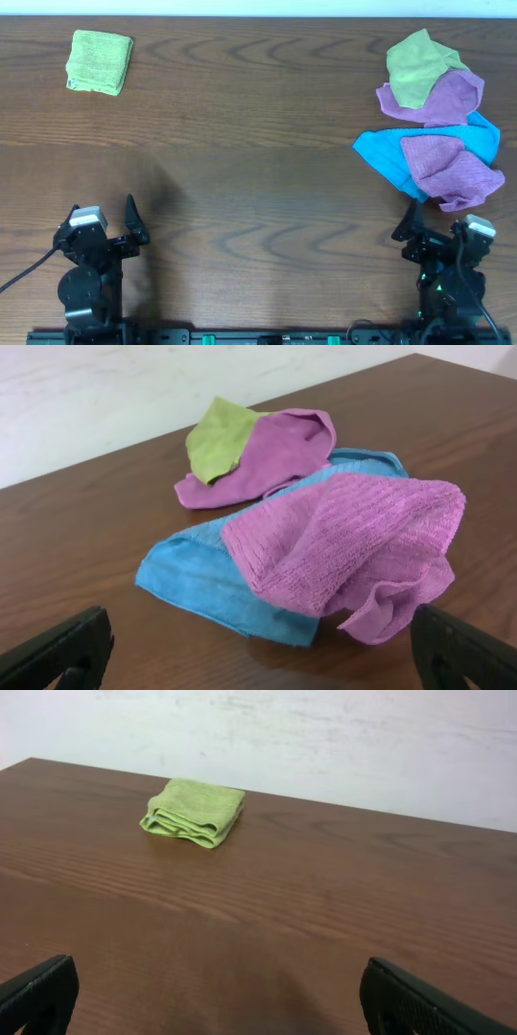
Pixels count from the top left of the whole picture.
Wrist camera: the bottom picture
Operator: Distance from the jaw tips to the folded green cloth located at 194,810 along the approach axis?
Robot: 37.4 cm
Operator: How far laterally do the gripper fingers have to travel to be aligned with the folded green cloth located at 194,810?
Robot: left by 3.5 cm
